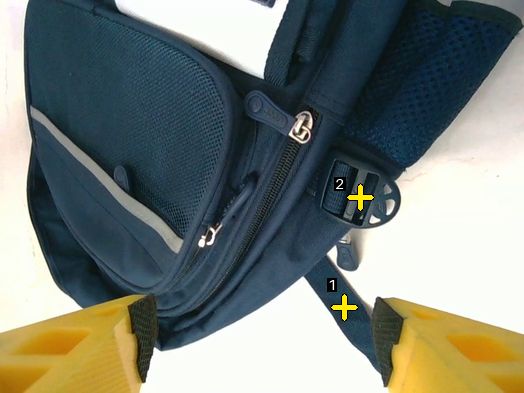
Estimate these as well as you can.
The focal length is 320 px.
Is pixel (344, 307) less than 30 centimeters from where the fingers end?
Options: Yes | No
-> Yes
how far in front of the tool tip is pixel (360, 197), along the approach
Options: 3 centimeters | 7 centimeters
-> 7 centimeters
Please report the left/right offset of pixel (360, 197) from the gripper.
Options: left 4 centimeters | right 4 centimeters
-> right 4 centimeters
